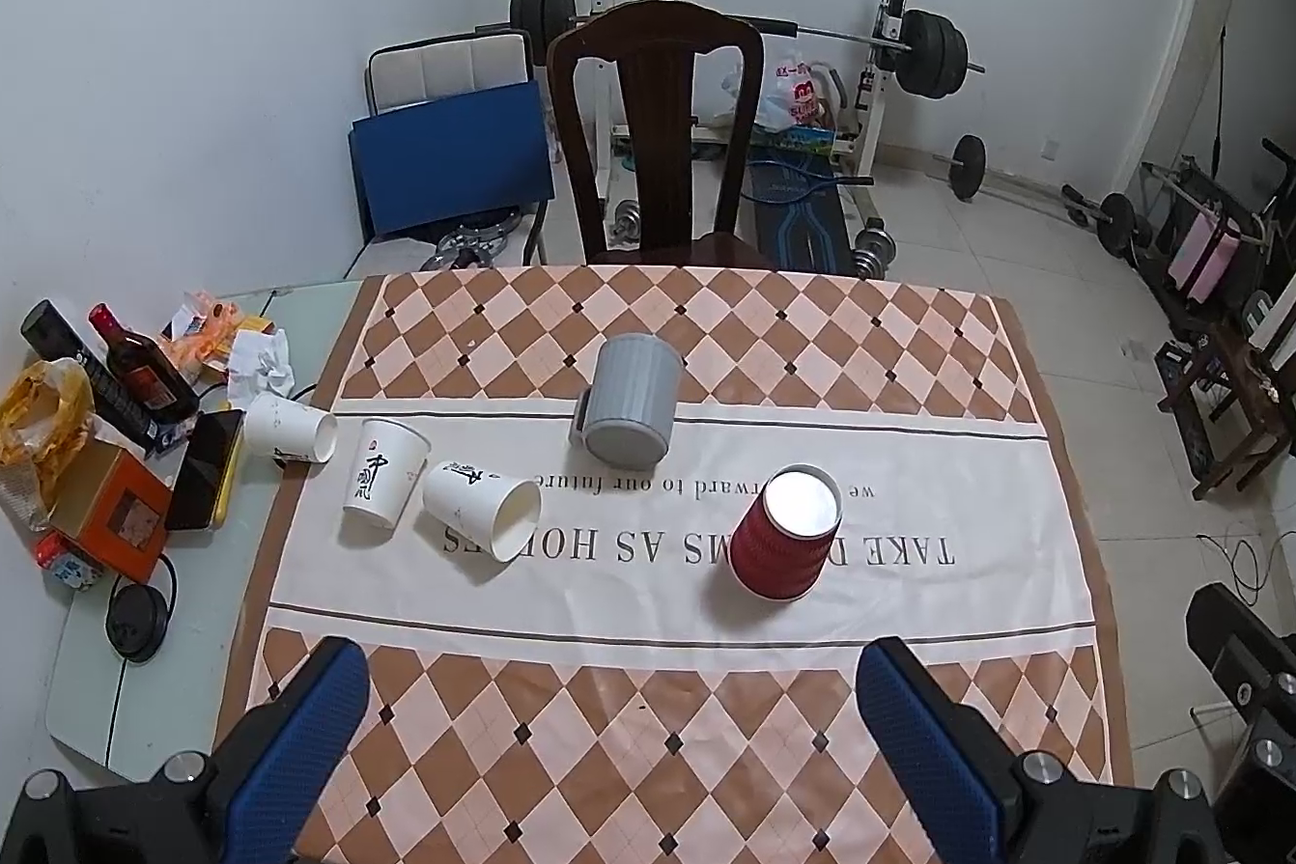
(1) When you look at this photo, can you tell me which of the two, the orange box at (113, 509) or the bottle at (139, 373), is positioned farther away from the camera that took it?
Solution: bottle
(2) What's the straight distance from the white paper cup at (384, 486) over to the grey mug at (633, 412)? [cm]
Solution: 22.5
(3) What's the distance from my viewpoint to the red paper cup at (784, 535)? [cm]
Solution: 39.7
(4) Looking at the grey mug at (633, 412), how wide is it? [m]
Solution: 0.080
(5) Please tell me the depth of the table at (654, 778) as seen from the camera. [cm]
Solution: 40.2
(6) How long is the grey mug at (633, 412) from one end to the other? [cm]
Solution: 12.2
